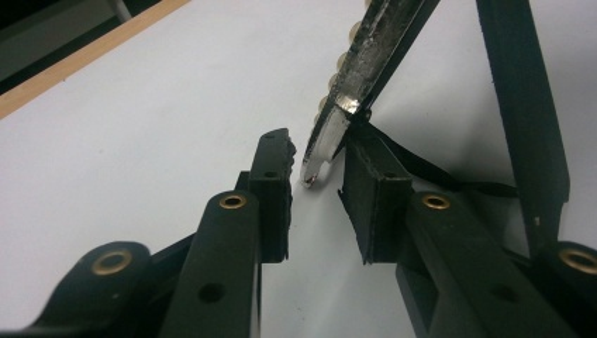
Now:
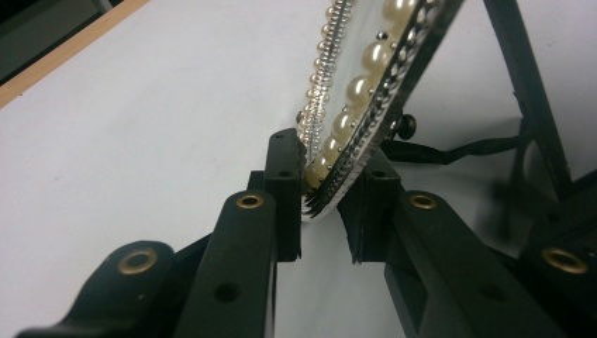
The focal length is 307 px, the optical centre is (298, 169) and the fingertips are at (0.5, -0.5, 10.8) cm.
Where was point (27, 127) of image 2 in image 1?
[70, 109]
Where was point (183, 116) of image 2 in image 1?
[216, 106]
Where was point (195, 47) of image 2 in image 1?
[228, 47]
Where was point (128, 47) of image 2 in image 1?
[164, 44]
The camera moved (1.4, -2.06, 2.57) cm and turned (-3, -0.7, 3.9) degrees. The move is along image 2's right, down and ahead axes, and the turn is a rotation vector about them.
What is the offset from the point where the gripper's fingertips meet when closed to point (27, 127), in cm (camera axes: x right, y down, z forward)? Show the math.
Same point in image 1: (70, 109)
Lens distortion: small
With the camera's turn undone = (70, 109) rotated by (3, 0.7, -3.9) degrees = (69, 108)
Shift in x = 69 - 27 = 42 px
Pixels from centre = 69 - 298 = -229 px
Depth = (focal length * move right - pixels from centre * move ahead) / shift = (307 * 1.4 - (-229) * 2.57) / 42 = (429.8 - (-588.53)) / 42 = 1018.33 / 42 = 24.2 cm
Right of the camera ≈ -21.6 cm
Down from the camera ≈ -3.4 cm
Offset = (right, down, depth) - fingertips = (-21.6, -3.4, 24.2) - (0.5, -0.5, 10.8) = (-22.1, -2.9, 13.4) cm
Between the fingers? no
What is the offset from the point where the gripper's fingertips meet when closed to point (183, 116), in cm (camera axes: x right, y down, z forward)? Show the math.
Same point in image 1: (216, 106)
Lens distortion: small
With the camera's turn undone = (216, 106) rotated by (3, 0.7, -3.9) degrees = (214, 95)
Shift in x = 214 - 183 = 31 px
Pixels from centre = 214 - 298 = -84 px
Depth = (focal length * move right - pixels from centre * move ahead) / shift = (307 * 1.4 - (-84) * 2.57) / 31 = (429.8 - (-215.88)) / 31 = 645.68 / 31 = 20.8 cm
Right of the camera = (x - centre x) * depth / focal length = (183 - 298) * 20.8 / 307 = -7.8 cm
Down from the camera = (y - centre y) * depth / focal length = (116 - 169) * 20.8 / 307 = -3.6 cm
Offset = (right, down, depth) - fingertips = (-7.8, -3.6, 20.8) - (0.5, -0.5, 10.8) = (-8.3, -3.1, 10.0) cm
Between the fingers? no
